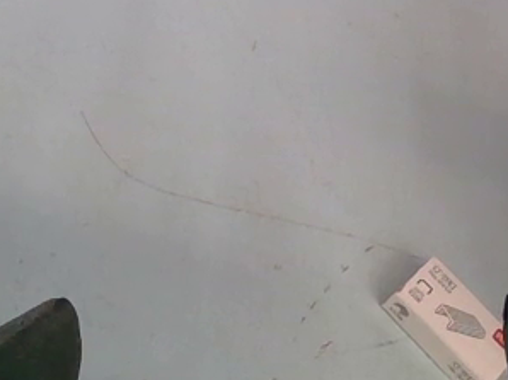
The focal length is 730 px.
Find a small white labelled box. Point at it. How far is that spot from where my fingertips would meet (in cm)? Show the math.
Where the fingertips would meet: pixel (291, 316), depth ≈ 14.9 cm
Small white labelled box: pixel (452, 328), depth ≈ 30.5 cm
Forward = object depth - fingertip depth = 30.5 - 14.9 = 15.6 cm
Right of the fingertips ≈ 6.6 cm
Down from the fingertips ≈ 2.3 cm
Total distance = √(forward² + right² + down²) = √(15.6² + 6.6² + 2.3²) = 17.1 cm
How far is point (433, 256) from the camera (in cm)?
34.9
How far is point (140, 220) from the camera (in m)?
0.29
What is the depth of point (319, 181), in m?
0.35
